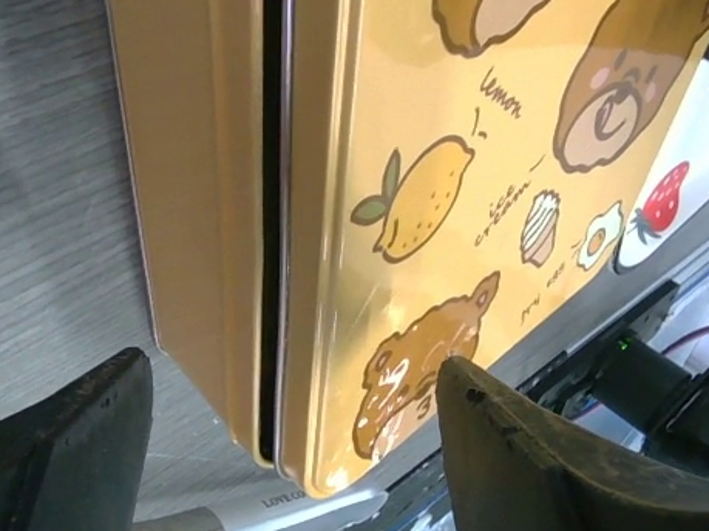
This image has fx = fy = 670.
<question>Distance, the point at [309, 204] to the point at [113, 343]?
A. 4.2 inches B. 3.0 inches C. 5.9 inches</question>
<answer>A</answer>
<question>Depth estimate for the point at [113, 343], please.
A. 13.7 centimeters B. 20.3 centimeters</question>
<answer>B</answer>
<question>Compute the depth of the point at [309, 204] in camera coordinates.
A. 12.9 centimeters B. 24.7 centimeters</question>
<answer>A</answer>
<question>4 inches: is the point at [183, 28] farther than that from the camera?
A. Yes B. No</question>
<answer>A</answer>
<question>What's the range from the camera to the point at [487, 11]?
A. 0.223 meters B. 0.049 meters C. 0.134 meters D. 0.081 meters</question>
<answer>C</answer>
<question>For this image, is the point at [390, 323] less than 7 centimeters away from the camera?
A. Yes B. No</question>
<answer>B</answer>
